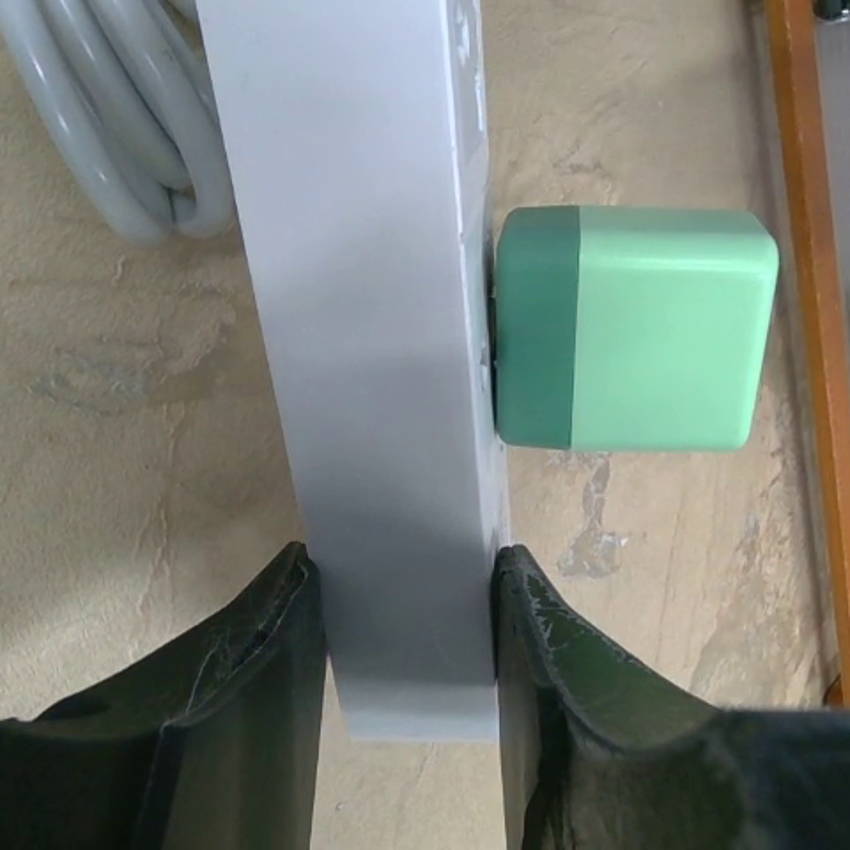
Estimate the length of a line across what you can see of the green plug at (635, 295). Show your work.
Real size ~ 4.1 cm
Endpoints: (632, 448), (638, 208)
Apparent size = sqrt((638 - 632)**2 + (448 - 208)**2) = 240 px
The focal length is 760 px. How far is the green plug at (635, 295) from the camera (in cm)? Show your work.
Distance from the camera = focal length * real size / apparent size = 760 * 4.1 / 240 = 13.0 cm
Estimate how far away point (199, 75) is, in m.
0.145
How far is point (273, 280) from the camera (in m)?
0.104
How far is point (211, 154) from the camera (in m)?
0.145
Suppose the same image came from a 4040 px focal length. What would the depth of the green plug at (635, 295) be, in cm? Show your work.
Distance from the camera = focal length * real size / apparent size = 4040 * 4.1 / 240 = 69.0 cm
